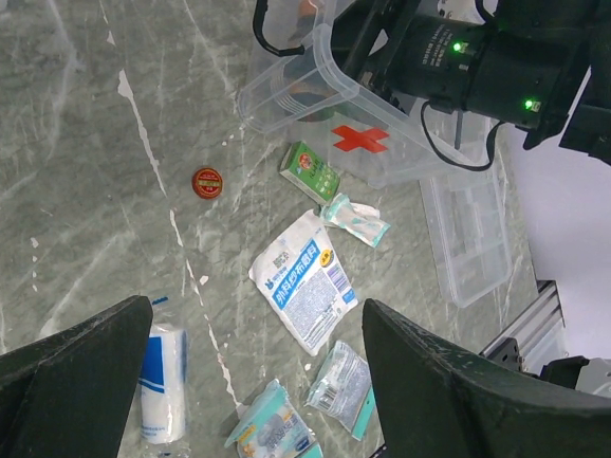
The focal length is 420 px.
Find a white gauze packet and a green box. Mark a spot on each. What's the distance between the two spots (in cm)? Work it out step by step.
White gauze packet: at (299, 275), depth ≈ 38.8 cm
Green box: at (304, 168), depth ≈ 39.3 cm
Difference across the image ≈ 10.1 cm
Depth difference = 39.3 - 38.8 = 0.5 cm
Distance = √(difference across the image² + depth difference²) = √(10.1² + 0.5²) = 10.1 cm
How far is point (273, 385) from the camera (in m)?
0.375
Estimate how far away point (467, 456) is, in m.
0.075
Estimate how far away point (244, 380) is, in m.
0.367
